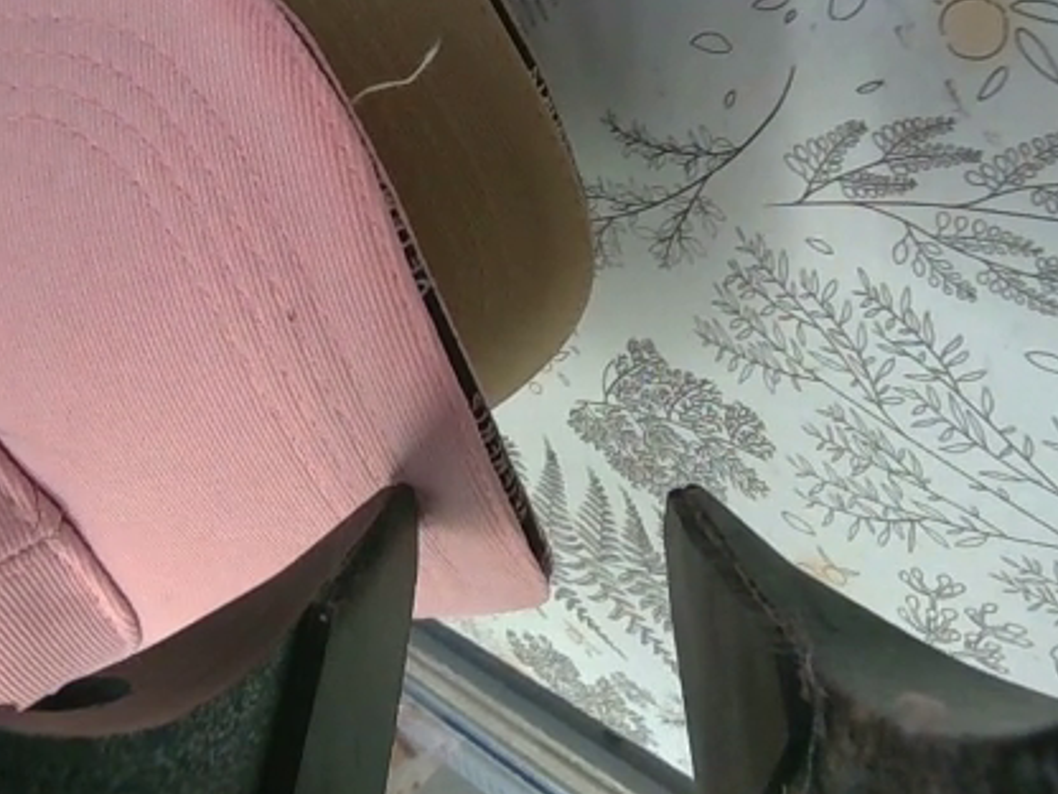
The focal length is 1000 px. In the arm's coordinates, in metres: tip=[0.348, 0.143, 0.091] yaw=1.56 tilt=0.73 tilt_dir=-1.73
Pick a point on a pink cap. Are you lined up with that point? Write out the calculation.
Pink cap: pixel (85, 339)
Going straight down, the gripper lands at: (543, 495)
Error right in the image: about -0.054 m
Error up in the image: about 0.024 m
Image right, in the arm's axes = (cos(yaw), sin(yaw)) = (cos(1.56), sin(1.56)) = (0.011, 1.000)
Image up, in the arm's axes = (-sin(yaw), cos(yaw)) = (-1.000, 0.011)
Move = error right * image right + error up * image up = -0.054 * (0.011, 1.000) + 0.024 * (-1.000, 0.011) = (-0.025, -0.054) m
Target = tip + move = (0.348, 0.143) + (-0.025, -0.054) = (0.323, 0.089) m
Distance to move = sqrt((-0.025)^2 + (-0.054)^2) = 0.060 m
Lined up (within 0.02 m)? 0.060 >= 0.02, so no
